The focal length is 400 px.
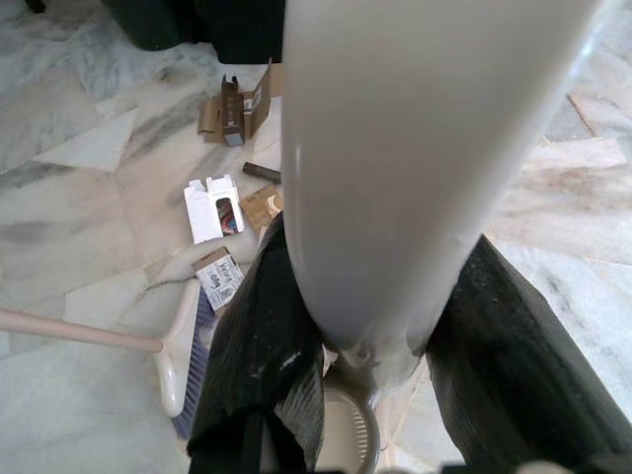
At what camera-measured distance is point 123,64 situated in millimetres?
1193

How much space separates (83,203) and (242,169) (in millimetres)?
407

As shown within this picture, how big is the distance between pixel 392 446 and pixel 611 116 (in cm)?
89.2

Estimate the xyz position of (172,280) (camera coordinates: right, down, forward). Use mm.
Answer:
(-315, 105, 872)

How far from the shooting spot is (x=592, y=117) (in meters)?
0.94

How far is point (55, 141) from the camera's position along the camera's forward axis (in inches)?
42.72

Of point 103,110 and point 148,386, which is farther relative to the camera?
point 103,110

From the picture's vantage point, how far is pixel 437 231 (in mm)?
69

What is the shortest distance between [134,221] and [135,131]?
0.915 feet

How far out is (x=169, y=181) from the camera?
0.99m

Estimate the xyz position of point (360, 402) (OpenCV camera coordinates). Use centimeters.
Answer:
(0.9, 3.5, 8.3)

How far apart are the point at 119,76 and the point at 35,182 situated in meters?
0.39

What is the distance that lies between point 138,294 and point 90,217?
10.04 inches

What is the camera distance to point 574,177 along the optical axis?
88.2cm

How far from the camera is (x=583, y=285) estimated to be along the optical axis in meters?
0.78

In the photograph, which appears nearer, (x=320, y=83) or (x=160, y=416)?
(x=320, y=83)

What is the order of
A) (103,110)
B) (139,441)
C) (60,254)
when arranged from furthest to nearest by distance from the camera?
(103,110), (60,254), (139,441)

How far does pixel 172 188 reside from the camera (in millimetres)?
976

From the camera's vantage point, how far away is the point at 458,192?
0.06m

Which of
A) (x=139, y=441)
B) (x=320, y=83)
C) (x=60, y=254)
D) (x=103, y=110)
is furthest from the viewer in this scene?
(x=103, y=110)

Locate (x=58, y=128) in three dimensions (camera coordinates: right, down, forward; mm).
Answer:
(-717, -289, 1107)

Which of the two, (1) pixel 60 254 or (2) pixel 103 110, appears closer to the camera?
(1) pixel 60 254

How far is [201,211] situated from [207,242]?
69mm
